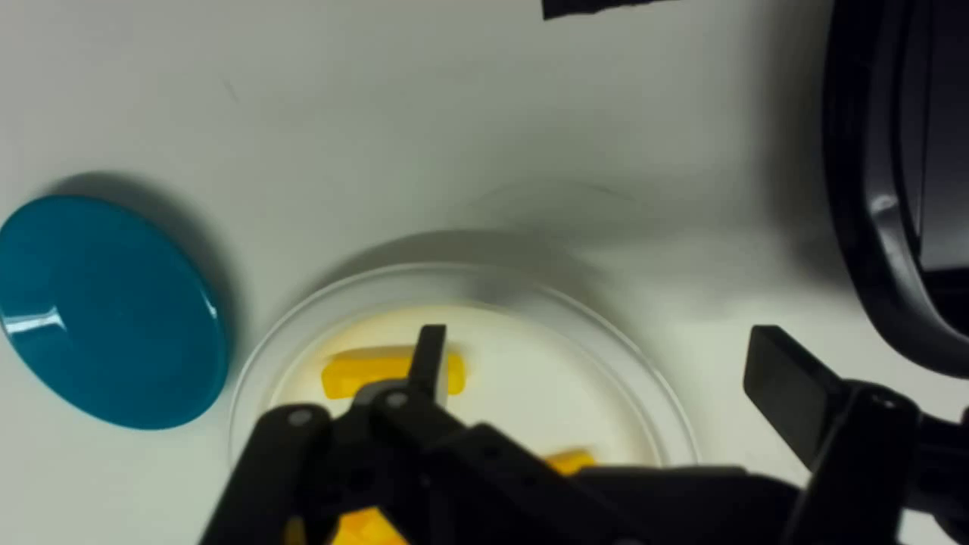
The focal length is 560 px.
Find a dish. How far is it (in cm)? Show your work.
Location: (113, 309)
Endpoints: (12, 215), (206, 410)
Span in pixels = √((206 − 12)² + (410 − 215)²) = 275 px
True span ≈ 9.8 cm
Distance = focal length × true span / span in pixels = 560 × 9.8 / 275 = 20.0 cm
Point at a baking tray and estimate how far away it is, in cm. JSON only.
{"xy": [863, 174], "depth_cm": 13.6}
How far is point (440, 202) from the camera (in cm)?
18.6
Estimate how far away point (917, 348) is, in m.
0.151
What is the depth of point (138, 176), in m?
0.199
